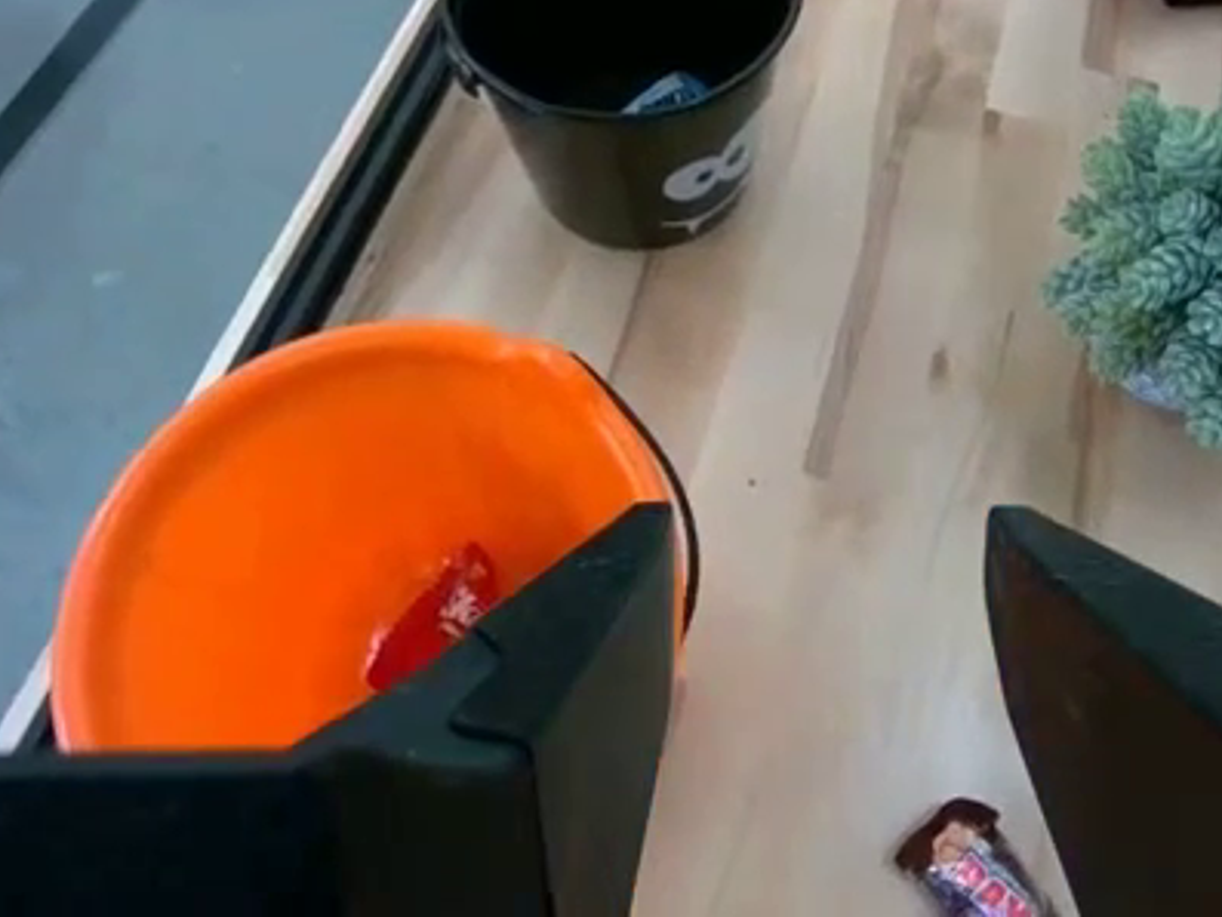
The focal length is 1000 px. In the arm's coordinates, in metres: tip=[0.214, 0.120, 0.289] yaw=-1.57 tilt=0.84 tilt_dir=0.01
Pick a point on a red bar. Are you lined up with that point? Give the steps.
Red bar: at (429, 616)
Going straight down, the gripper lands at: (789, 799)
Error right in the image ≈ -0.133 m
Error up in the image ≈ 0.061 m
Image right, in the arm's axes = (cos(yaw), sin(yaw)) = (cos(-1.57), sin(-1.57)) = (0.001, -1.000)
Image up, in the arm's axes = (-sin(yaw), cos(yaw)) = (1.000, 0.001)
Move = error right × image right + error up × image up = -0.133 × (0.001, -1.000) + 0.061 × (1.000, 0.001) = (0.061, 0.133) m
New position = tip + move = (0.214, 0.120) + (0.061, 0.133) = (0.275, 0.253) m
Length of the move = √(0.061² + 0.133²) = 0.146 m
Lined up (within 0.02 m)? 0.146 ≥ 0.02, so no
